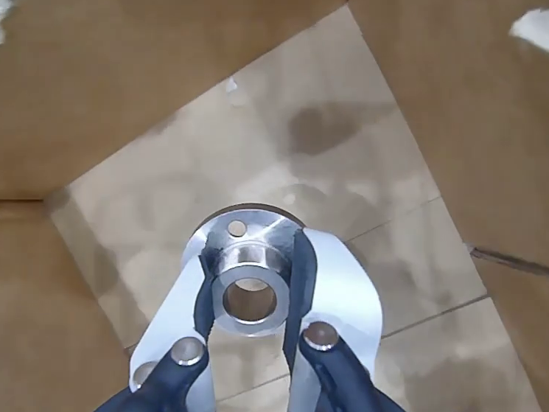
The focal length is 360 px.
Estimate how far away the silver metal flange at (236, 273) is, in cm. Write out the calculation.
Physical size ~ 4.6 cm
Edge pixels: (227, 331), (249, 204)
Size in pixels = sqrt((249 - 227)**2 + (331 - 204)**2) = 129 px
Depth = focal length * physical size / size in pixels = 360 * 4.6 / 129 = 12.8 cm
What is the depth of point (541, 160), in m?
0.098
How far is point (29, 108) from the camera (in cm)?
13.5
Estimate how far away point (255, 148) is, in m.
0.211
